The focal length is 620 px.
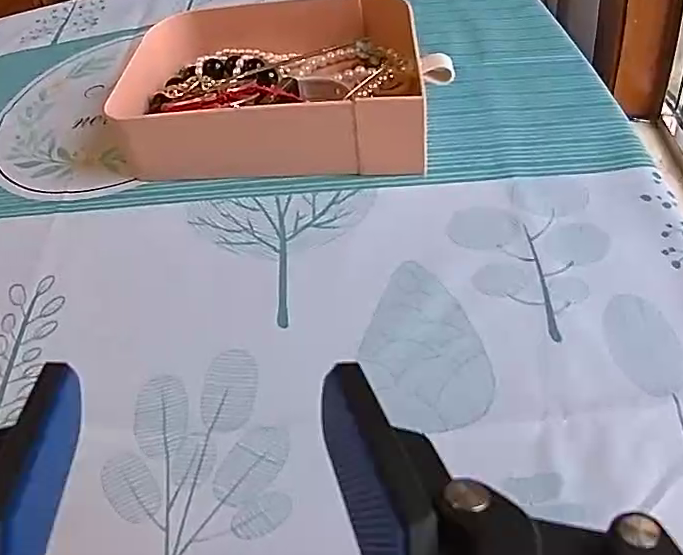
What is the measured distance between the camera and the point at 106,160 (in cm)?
36.0

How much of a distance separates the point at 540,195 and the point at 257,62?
20.7 cm

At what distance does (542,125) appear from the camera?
1.142 ft

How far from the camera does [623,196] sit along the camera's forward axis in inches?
12.05

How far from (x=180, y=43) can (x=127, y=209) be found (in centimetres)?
14.4

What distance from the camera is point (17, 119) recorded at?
40.5 centimetres

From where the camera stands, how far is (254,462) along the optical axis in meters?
0.231

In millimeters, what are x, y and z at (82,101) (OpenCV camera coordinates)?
(-190, -131, 411)

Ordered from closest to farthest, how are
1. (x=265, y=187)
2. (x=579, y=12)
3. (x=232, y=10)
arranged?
(x=265, y=187), (x=232, y=10), (x=579, y=12)

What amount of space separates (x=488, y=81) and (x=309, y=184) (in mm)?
148

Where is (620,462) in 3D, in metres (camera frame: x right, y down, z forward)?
(0.114, 0.073, 0.218)

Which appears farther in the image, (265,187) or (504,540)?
(265,187)

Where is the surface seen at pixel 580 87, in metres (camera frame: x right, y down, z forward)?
(0.163, -0.118, 0.369)

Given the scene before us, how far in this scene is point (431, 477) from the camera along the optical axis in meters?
0.089

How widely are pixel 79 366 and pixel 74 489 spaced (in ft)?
0.206

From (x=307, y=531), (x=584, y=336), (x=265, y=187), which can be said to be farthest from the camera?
(x=265, y=187)

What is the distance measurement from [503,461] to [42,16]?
1.919ft

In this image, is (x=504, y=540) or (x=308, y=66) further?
(x=308, y=66)

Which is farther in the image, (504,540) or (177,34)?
(177,34)

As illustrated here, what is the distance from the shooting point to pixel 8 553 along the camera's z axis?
6.8 cm

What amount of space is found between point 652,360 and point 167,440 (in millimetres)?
210

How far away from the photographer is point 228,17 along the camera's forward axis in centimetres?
38.8

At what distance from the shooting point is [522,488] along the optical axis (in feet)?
0.712
